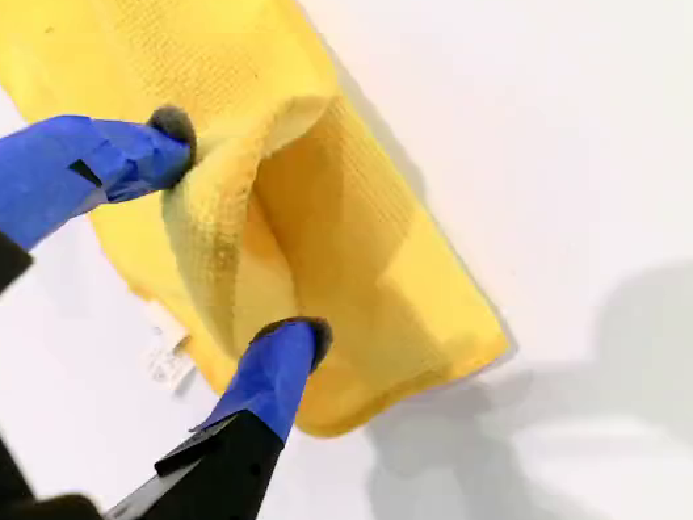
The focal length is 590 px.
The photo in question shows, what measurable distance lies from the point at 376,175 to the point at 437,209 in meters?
0.022

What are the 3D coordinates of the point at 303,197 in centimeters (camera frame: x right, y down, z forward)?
(-1.3, -2.0, 18.6)

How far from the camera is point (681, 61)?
0.146 meters

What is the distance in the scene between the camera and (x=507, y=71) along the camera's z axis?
0.163 m

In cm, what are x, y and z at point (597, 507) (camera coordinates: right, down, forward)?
(7.7, 7.5, 18.1)

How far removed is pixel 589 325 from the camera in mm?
170

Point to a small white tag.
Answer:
(167, 357)

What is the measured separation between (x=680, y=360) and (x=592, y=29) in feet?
0.302

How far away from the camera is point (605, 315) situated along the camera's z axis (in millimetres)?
168

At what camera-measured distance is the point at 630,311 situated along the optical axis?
0.540 ft

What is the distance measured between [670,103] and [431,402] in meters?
0.112

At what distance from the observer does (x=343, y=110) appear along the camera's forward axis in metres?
0.176

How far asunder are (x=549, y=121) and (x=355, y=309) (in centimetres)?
8.0

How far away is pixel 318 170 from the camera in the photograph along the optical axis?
18.1cm

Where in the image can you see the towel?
[361, 251]

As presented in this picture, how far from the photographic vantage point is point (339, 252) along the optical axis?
0.186 m
